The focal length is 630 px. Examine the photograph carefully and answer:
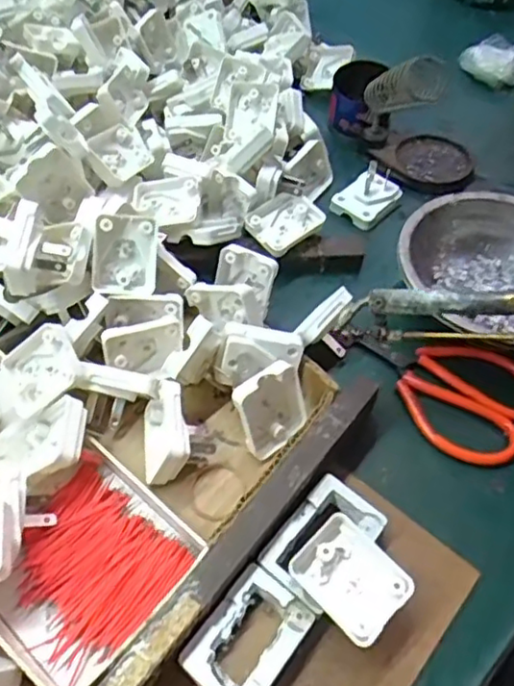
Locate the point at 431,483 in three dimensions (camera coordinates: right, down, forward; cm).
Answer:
(9.8, 7.8, 36.3)

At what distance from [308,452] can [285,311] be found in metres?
0.136

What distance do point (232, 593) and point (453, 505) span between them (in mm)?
132

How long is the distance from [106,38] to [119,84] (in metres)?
0.074

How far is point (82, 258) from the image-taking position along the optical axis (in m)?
0.363

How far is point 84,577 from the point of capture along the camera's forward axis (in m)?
0.316

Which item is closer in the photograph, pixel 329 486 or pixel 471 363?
pixel 329 486

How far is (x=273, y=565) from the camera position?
1.037 feet

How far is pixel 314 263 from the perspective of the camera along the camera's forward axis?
44.3 cm

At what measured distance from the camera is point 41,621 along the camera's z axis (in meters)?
0.311

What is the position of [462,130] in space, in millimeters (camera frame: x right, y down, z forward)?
(170, -176, 518)

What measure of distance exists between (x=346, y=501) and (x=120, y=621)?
127 millimetres

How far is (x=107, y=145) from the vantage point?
0.443 meters

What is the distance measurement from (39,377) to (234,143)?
0.233 m

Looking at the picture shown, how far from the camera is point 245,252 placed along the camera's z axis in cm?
40.4

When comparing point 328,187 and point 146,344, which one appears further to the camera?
point 328,187

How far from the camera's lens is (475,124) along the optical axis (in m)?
0.528

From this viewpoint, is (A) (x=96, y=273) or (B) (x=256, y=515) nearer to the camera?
(B) (x=256, y=515)

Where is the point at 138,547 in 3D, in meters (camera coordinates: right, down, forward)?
(-0.061, 0.105, 0.326)

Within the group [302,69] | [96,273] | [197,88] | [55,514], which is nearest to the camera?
[55,514]

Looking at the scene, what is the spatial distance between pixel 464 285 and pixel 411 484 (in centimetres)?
14.4

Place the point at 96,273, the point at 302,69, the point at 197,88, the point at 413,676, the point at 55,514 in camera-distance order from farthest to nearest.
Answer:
1. the point at 302,69
2. the point at 197,88
3. the point at 96,273
4. the point at 55,514
5. the point at 413,676

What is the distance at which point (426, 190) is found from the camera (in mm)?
490
